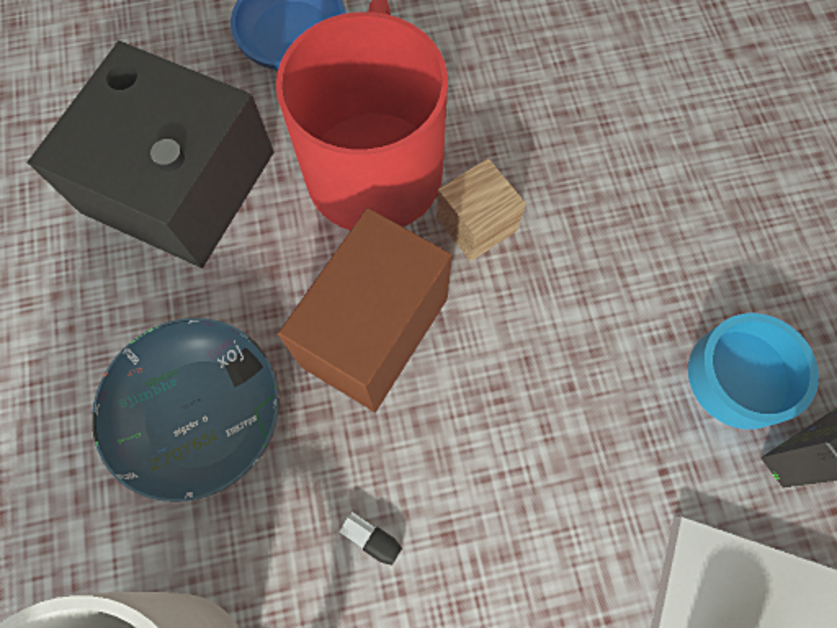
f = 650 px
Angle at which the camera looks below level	71°
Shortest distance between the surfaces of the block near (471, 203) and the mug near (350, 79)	0.008 m
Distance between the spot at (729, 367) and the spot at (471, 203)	0.174 m
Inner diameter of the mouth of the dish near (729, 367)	0.051 m
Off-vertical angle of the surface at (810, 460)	0°
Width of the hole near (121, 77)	0.017 m
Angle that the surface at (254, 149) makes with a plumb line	0°
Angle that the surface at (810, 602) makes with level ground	0°
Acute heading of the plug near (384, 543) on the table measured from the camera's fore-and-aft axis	57°
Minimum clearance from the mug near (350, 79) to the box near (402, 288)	0.017 m
